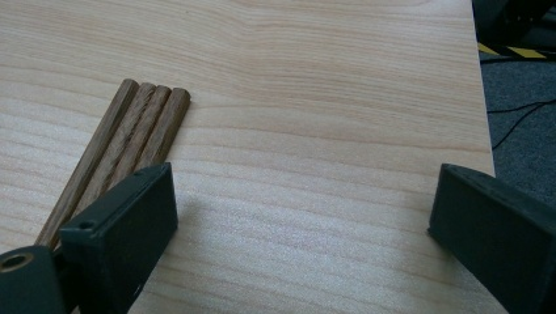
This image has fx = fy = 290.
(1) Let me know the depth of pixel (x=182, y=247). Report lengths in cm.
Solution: 9.4 cm.
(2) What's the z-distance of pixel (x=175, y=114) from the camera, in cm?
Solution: 11.2 cm.
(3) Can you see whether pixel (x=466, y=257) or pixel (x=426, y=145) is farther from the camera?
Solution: Pixel (x=426, y=145).
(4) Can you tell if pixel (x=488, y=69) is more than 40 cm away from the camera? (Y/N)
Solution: Y.
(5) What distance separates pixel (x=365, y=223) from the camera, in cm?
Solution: 9.8 cm.
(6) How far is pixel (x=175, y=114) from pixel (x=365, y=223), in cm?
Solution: 8.2 cm.
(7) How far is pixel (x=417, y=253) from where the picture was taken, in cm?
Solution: 9.3 cm.
